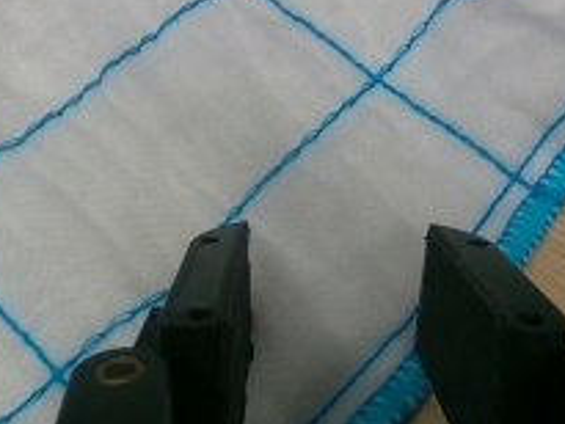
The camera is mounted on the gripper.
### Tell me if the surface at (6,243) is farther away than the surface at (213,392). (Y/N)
Y

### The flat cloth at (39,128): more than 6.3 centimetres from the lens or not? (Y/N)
Y

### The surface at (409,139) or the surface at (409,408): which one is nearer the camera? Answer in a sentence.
When the surface at (409,139) and the surface at (409,408) are compared by distance to the camera, the closer is the surface at (409,408).

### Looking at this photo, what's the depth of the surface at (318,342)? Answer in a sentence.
Measured from the camera, the surface at (318,342) is 11.0 centimetres away.

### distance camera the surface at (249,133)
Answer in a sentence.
The surface at (249,133) has a depth from the camera of 13.4 centimetres.

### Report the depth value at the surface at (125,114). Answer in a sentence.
The depth at the surface at (125,114) is 13.6 centimetres.

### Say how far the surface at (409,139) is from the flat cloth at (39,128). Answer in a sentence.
The 3D distance between the surface at (409,139) and the flat cloth at (39,128) comes to 8.2 centimetres.

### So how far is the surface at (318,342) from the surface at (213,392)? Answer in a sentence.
The 3D distance between the surface at (318,342) and the surface at (213,392) comes to 4.4 centimetres.

